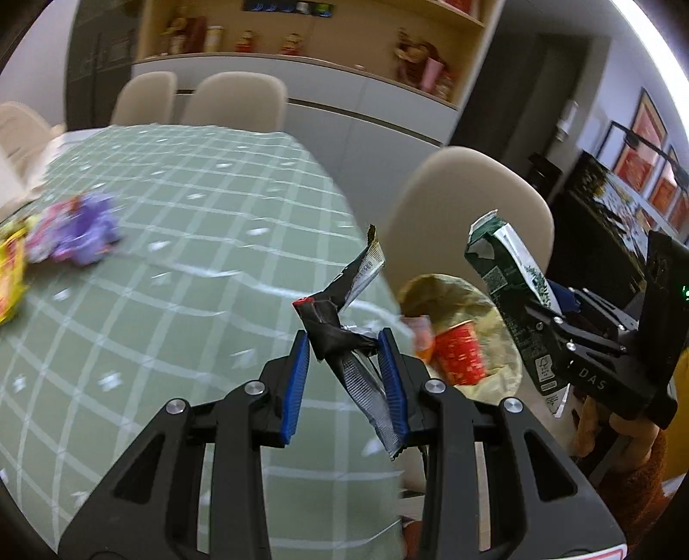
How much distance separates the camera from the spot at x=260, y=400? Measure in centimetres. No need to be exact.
Around 7 cm.
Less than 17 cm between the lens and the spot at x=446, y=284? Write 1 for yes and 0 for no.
0
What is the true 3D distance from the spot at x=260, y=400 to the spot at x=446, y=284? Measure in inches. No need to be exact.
Around 15 in.
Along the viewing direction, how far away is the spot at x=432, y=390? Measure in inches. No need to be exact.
Around 3 in.
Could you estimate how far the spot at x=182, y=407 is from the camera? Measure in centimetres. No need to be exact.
Around 6 cm.
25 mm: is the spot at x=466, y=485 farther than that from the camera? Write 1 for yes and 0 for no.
1
